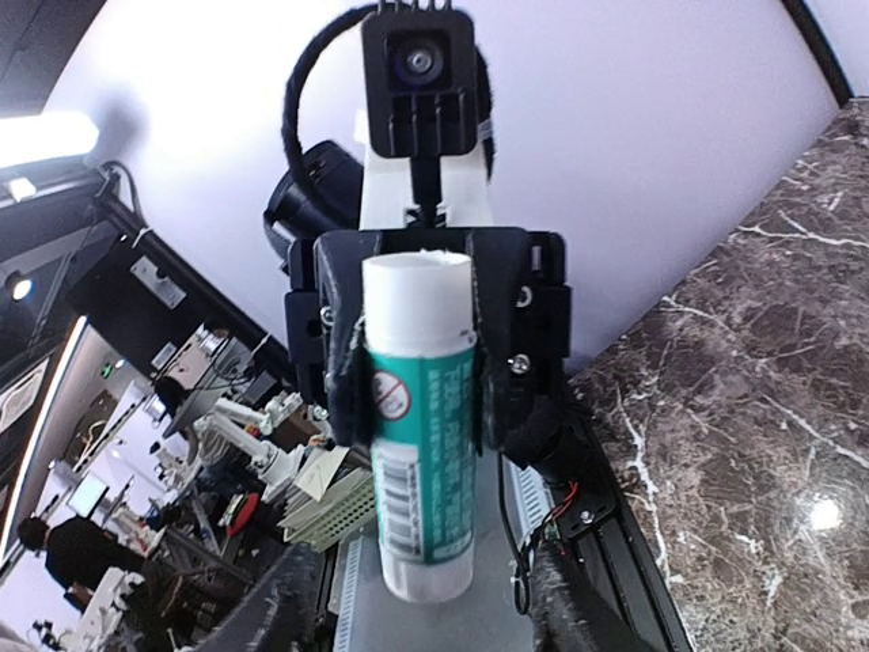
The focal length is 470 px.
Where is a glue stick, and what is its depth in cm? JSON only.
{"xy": [417, 295], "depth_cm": 8.3}
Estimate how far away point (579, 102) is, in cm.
55.4
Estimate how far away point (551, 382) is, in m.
0.16
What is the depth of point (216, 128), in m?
0.57
